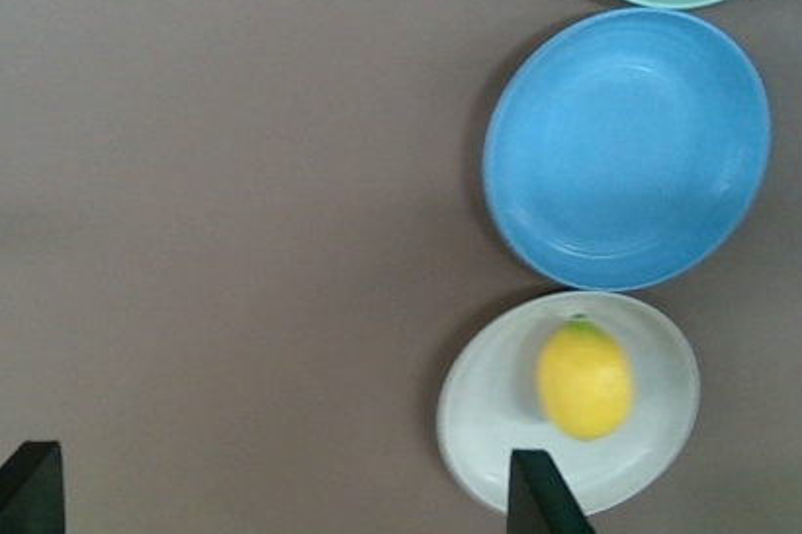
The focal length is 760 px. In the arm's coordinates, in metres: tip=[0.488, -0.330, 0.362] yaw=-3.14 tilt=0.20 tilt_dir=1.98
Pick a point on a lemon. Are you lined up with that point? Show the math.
Lemon: pixel (583, 364)
Where the gripper would land: (277, 149)
Error right in the image ≈ 0.207 m
Error up in the image ≈ -0.149 m
Image right, in the arm's axes = (cos(yaw), sin(yaw)) = (cos(-3.14), sin(-3.14)) = (-1.000, -0.002)
Image up, in the arm's axes = (-sin(yaw), cos(yaw)) = (0.002, -1.000)
Move = error right × image right + error up × image up = 0.207 × (-1.000, -0.002) + (-0.149) × (0.002, -1.000) = (-0.207, 0.149) m
Goal = tip + move = (0.488, -0.330) + (-0.207, 0.149) = (0.281, -0.181) m
Distance to move = √((-0.207)² + 0.149²) = 0.255 m
Lined up (within 0.02 m)? 0.255 ≥ 0.02, so no
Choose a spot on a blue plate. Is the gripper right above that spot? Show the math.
Blue plate: pixel (630, 132)
Where the gripper would land: (277, 149)
Error right in the image ≈ 0.246 m
Error up in the image ≈ 0.006 m
Image right, in the arm's axes = (cos(yaw), sin(yaw)) = (cos(-3.14), sin(-3.14)) = (-1.000, -0.002)
Image up, in the arm's axes = (-sin(yaw), cos(yaw)) = (0.002, -1.000)
Move = error right × image right + error up × image up = 0.246 × (-1.000, -0.002) + 0.006 × (0.002, -1.000) = (-0.246, -0.006) m
Goal = tip + move = (0.488, -0.330) + (-0.246, -0.006) = (0.242, -0.336) m
Distance to move = √((-0.246)² + (-0.006)²) = 0.246 m
Lined up (within 0.02 m)? 0.246 ≥ 0.02, so no
